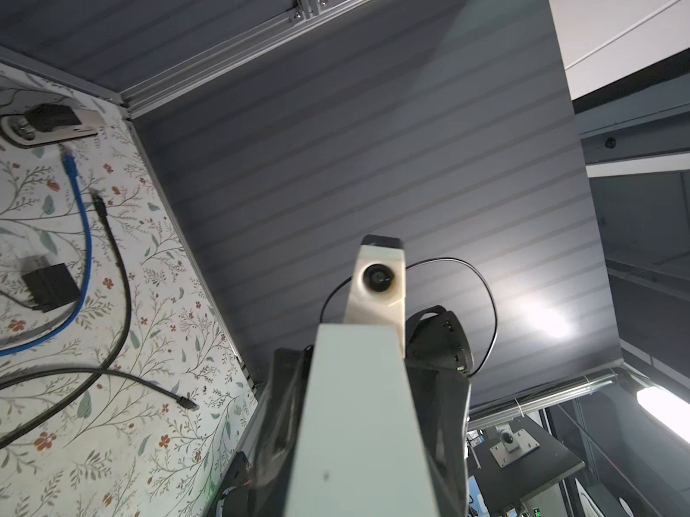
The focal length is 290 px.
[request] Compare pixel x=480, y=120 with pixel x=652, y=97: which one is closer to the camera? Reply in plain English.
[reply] Pixel x=480, y=120, it seems.
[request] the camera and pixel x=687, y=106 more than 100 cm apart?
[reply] yes
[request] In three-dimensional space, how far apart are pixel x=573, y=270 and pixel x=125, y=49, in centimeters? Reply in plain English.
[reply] Estimated: 106.0 cm.
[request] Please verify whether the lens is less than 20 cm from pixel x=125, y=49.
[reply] no
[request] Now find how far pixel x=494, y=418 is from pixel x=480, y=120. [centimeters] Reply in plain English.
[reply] I'd say 71.8 cm.
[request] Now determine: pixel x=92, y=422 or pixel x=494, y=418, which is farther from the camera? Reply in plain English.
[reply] I'd go with pixel x=494, y=418.
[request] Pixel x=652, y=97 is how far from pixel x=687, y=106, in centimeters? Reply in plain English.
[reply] It's about 21.5 cm.
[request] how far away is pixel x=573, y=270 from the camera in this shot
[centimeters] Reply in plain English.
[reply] Its depth is about 69.9 cm.
